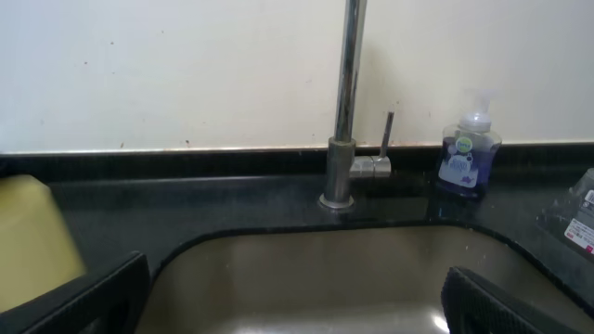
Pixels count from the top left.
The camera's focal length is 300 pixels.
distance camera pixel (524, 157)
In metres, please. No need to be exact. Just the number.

0.56

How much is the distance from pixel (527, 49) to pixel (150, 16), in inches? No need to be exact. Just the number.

22

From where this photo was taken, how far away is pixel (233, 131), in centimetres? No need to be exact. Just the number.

48

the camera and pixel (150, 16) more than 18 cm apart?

Yes

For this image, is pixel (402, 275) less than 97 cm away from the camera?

Yes

